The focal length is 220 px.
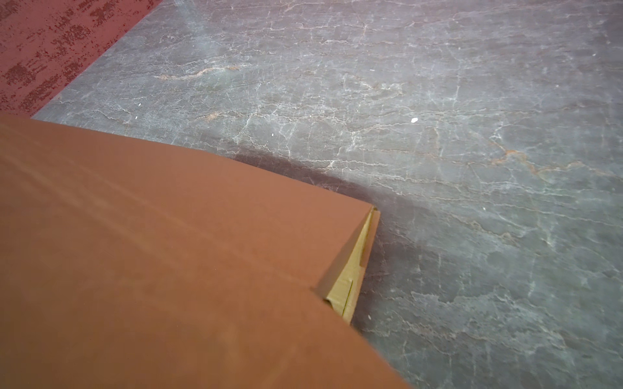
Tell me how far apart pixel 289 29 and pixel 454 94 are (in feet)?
0.95

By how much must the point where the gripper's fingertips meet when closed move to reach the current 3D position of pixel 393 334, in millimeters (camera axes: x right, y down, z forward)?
(67, 55, 75)

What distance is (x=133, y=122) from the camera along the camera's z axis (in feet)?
1.16

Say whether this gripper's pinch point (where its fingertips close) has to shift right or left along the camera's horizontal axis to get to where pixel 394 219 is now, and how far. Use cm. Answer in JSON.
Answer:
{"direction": "right", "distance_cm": 8.3}

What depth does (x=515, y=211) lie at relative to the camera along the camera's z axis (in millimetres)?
191

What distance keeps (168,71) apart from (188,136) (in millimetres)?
178

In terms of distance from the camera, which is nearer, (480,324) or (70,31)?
(480,324)

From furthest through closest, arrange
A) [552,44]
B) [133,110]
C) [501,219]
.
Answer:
[133,110] → [552,44] → [501,219]

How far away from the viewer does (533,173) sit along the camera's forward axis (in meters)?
0.20

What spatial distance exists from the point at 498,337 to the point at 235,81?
41.1 cm

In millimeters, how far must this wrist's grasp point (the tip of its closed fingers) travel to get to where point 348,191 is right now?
149

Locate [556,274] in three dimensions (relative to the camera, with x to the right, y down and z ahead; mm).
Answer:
(190, 62, 166)

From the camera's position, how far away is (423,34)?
313 millimetres

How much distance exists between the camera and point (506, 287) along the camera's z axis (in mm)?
169

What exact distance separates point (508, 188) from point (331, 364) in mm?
230

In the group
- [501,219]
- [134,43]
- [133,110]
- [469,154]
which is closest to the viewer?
[501,219]

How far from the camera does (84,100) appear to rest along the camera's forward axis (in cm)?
41.3

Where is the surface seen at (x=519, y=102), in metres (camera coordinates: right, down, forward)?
(0.230, -0.088, 0.236)

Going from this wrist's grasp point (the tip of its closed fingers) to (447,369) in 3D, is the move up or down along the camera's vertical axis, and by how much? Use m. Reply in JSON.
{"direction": "down", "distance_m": 0.070}

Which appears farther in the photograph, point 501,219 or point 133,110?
point 133,110

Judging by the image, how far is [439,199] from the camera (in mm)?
208

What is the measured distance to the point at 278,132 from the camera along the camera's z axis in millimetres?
283

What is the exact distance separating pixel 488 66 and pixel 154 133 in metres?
0.46

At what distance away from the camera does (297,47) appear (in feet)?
1.17

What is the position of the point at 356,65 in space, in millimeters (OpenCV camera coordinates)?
(68, -164, 311)

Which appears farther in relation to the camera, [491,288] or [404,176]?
[404,176]

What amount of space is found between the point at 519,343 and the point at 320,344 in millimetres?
181
